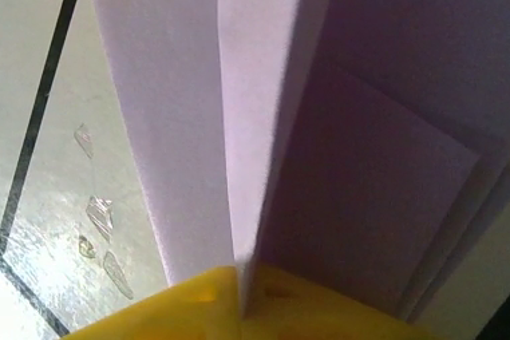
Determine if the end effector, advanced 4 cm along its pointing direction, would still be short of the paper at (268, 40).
no
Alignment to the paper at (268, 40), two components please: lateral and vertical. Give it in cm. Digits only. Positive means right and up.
+0.5, +4.0
